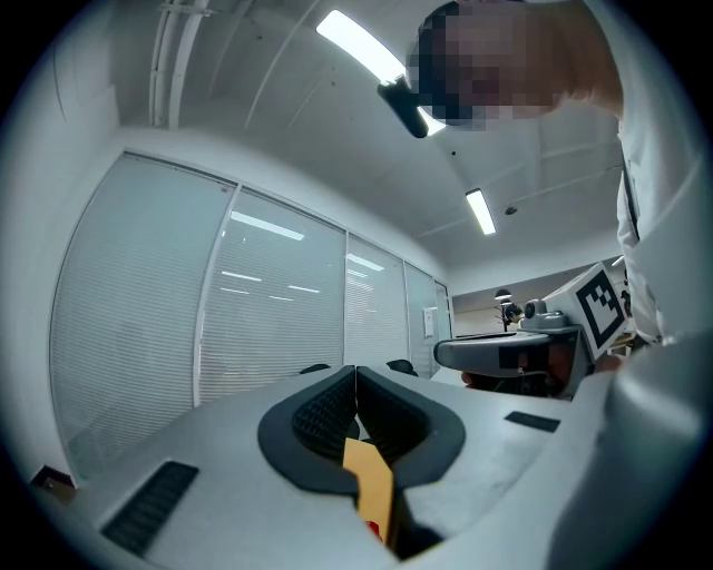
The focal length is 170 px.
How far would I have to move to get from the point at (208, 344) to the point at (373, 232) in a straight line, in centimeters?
198 cm

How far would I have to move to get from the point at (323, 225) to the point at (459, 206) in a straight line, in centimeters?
259 cm

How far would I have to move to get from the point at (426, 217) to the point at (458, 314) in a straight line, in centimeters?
317 cm

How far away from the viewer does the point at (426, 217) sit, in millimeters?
2962 mm

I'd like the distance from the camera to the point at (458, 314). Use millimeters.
4518 mm

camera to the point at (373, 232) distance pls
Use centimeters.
207 cm

